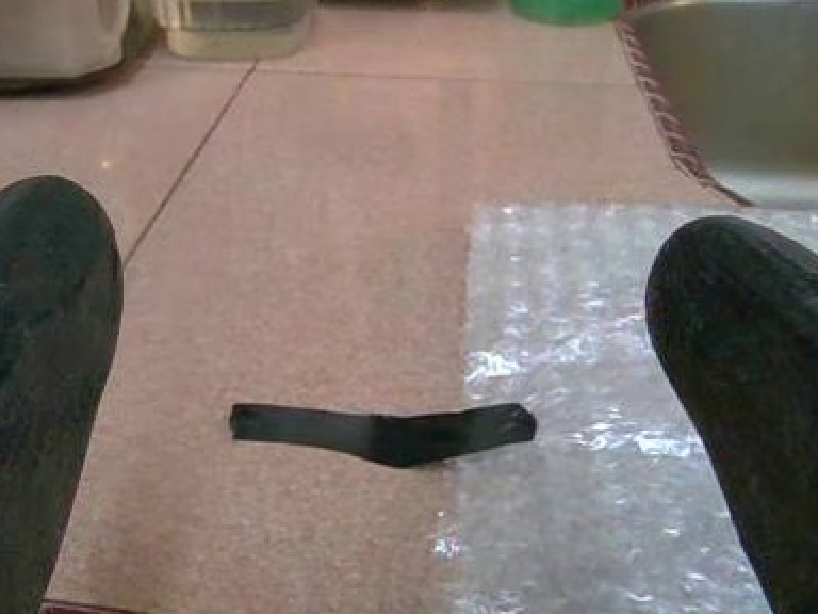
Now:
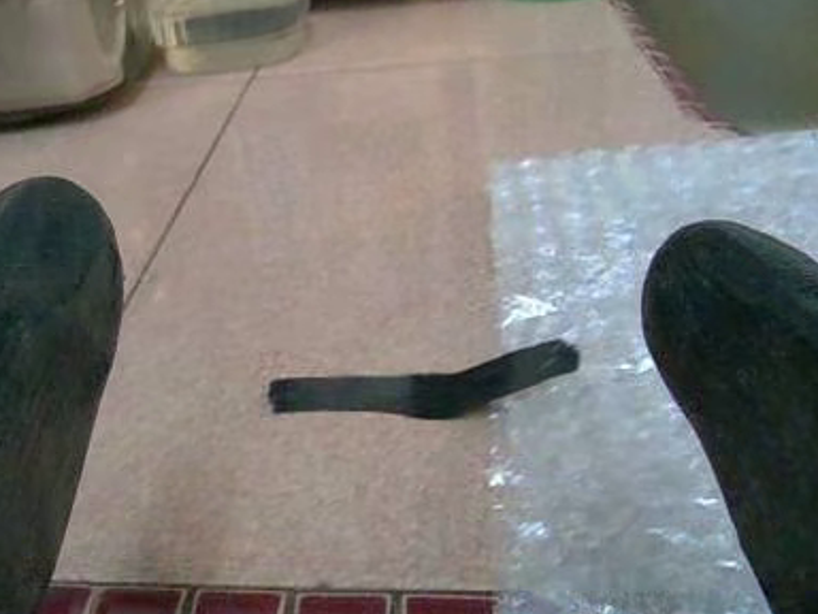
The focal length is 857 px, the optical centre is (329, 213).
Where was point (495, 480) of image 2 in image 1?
[439, 546]
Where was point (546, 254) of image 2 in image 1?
[518, 310]
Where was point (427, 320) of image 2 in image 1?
[394, 359]
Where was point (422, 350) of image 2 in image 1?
[386, 390]
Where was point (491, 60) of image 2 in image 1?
[491, 82]
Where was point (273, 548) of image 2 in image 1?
[216, 583]
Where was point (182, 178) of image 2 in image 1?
[169, 171]
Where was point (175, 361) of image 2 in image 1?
[141, 371]
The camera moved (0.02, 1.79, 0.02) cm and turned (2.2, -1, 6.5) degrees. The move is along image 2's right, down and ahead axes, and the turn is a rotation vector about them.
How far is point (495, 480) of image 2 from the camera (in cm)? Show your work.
Same point in image 1: (439, 546)
Lens distortion: small
Without the rotation = (439, 546) rotated by (-2.2, 1, -6.5) degrees = (496, 570)
Disparity in y = 570 - 480 = 90 px
Pixels from centre = 570 - 213 = 357 px
Depth = (focal length · move down - pixels from centre · move ahead) / disparity = (857 · 1.79 - 357 · 0.02) / 90 = (1534.03 - 7.14) / 90 = 1526.89 / 90 = 17.0 cm
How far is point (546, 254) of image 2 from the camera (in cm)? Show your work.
Same point in image 1: (518, 310)
Lens distortion: small
Without the rotation = (518, 310) rotated by (-2.2, 1, -6.5) degrees = (546, 321)
Disparity in y = 321 - 254 = 67 px
Pixels from centre = 321 - 213 = 108 px
Depth = (focal length · move down - pixels from centre · move ahead) / disparity = (857 · 1.79 - 108 · 0.02) / 67 = (1534.03 - 2.16) / 67 = 1531.87 / 67 = 22.9 cm
